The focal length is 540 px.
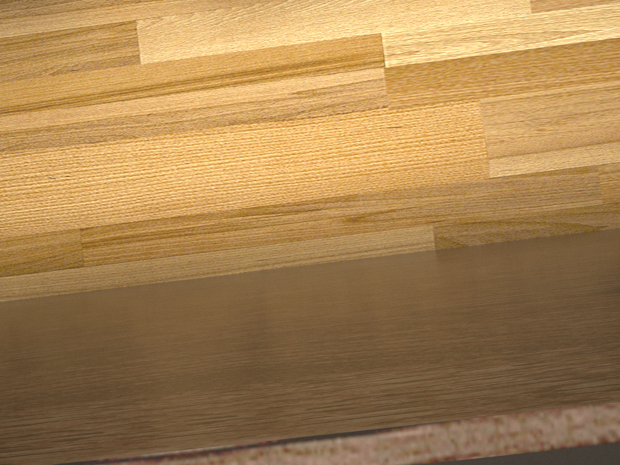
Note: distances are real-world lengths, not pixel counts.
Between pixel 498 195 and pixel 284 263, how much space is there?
1.71ft

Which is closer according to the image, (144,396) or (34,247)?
(144,396)

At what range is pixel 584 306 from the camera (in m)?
0.48

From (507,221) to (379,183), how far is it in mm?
309

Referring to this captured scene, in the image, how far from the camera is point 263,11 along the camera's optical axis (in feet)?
4.14

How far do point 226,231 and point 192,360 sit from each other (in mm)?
808

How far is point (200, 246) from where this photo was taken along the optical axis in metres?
1.26

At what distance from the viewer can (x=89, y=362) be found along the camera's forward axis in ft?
1.64

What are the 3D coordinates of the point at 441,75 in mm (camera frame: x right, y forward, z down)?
(306, 1248, -312)

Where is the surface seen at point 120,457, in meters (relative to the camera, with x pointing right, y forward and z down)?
(-0.10, 0.27, 0.13)

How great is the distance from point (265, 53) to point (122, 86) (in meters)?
0.35

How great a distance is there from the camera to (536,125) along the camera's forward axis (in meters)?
1.24

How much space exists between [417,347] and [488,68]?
3.27 ft

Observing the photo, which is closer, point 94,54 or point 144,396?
point 144,396

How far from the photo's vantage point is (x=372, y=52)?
4.11 ft

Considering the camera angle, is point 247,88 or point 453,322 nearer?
point 453,322

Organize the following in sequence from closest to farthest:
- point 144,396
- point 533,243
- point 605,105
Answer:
point 144,396 → point 533,243 → point 605,105

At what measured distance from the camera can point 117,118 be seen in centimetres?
127

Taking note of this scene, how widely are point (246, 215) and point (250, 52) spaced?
38cm

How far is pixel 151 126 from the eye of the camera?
49.8 inches

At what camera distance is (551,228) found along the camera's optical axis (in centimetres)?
124

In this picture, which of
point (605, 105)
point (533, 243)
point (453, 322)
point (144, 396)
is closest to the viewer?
point (144, 396)

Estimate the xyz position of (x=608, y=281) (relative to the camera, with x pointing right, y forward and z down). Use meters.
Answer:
(0.33, 0.59, 0.08)
